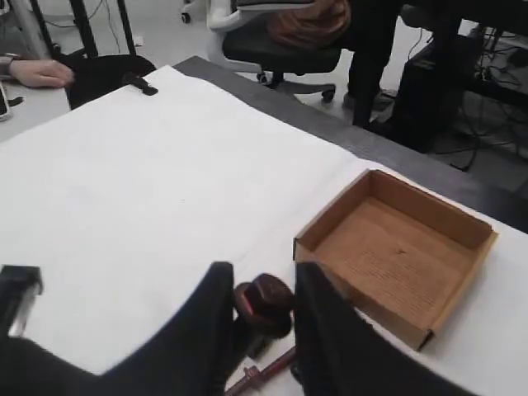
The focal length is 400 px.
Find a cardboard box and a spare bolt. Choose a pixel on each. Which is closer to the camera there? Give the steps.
Cardboard box: pixel (404, 248), depth ≈ 45.6 cm
Spare bolt: pixel (260, 375), depth ≈ 34.5 cm
Depths: 34.5 < 45.6
Closer to the camera: spare bolt
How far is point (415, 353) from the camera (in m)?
0.372
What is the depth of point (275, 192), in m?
0.521
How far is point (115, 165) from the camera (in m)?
0.557
